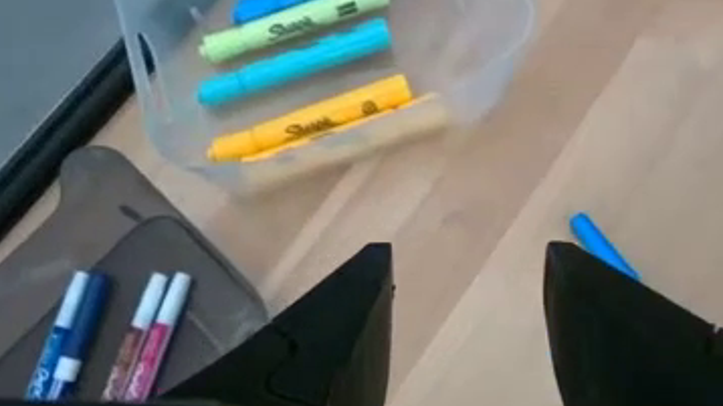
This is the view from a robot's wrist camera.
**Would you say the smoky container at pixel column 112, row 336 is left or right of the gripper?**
Left

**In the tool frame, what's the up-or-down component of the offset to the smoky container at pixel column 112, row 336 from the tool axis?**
Down: 6.2 in

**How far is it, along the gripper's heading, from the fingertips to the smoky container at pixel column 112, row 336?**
8.1 in

